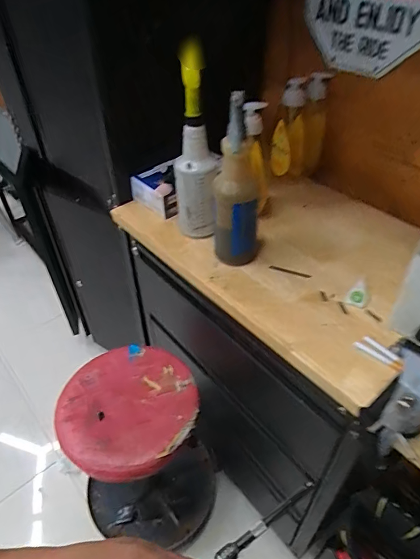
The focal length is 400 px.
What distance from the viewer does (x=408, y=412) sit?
0.471m

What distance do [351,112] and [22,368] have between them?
178.7 cm

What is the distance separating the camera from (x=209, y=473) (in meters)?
1.259

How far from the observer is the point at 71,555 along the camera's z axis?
0.899 feet

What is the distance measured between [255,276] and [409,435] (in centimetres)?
35.6

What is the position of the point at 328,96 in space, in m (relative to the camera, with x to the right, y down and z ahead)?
(0.271, -0.420, 0.909)

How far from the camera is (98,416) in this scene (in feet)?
2.924

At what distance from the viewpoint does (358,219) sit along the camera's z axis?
83.7cm

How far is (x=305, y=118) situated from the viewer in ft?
3.083

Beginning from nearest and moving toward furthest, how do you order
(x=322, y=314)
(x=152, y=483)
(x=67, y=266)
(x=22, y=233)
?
(x=322, y=314) → (x=152, y=483) → (x=67, y=266) → (x=22, y=233)

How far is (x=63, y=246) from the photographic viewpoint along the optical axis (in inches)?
56.01

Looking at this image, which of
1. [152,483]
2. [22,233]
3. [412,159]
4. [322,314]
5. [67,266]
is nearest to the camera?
[322,314]

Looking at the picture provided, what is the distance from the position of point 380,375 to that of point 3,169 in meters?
2.089

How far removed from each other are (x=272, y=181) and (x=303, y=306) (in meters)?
0.391

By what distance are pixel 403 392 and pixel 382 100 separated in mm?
685

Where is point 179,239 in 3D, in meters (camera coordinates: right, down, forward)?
(-0.066, -0.087, 0.858)

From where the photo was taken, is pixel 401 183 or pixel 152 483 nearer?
pixel 401 183

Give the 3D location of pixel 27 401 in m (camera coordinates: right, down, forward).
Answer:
(-0.841, 0.561, 1.827)

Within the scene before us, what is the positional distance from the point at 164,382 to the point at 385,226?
605 mm

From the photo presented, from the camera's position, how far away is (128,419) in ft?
2.901

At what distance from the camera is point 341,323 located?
0.664 metres

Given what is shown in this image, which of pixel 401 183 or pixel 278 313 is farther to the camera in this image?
pixel 401 183

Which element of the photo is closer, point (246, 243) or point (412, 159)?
point (246, 243)
